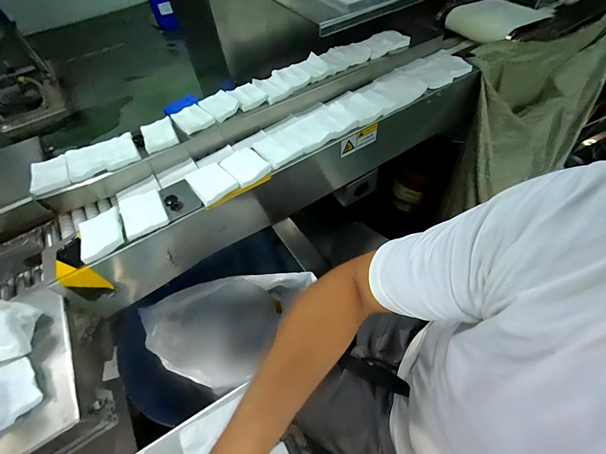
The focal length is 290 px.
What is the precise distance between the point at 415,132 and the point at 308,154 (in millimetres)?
366

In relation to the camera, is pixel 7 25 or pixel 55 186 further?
pixel 7 25

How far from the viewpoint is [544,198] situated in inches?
8.58

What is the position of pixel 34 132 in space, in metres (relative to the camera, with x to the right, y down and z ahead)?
(-1.968, -0.695, 2.126)

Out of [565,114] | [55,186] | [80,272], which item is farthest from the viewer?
[565,114]

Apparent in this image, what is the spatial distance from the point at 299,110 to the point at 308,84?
0.218ft

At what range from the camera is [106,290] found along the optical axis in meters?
0.521

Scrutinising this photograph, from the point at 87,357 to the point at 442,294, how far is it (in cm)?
139.9

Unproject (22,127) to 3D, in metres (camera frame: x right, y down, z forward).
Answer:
(-1.957, -0.696, 2.021)

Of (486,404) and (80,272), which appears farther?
(80,272)

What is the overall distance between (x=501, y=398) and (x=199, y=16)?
1.076 metres

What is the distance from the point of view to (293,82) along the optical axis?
2.327ft

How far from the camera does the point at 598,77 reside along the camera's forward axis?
3.312ft

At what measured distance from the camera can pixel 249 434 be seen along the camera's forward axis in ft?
0.794

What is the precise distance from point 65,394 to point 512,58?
1.176 m

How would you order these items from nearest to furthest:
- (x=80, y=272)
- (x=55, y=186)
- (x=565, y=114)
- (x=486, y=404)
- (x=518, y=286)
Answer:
(x=518, y=286)
(x=486, y=404)
(x=80, y=272)
(x=55, y=186)
(x=565, y=114)

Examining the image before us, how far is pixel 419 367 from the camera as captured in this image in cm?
48.4

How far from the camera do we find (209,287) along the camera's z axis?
0.721m

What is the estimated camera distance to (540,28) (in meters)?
0.815

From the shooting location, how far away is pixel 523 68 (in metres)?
0.809

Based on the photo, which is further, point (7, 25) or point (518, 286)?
point (7, 25)

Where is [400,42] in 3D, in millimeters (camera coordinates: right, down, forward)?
(267, -507, 794)

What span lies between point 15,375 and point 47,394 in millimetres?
49
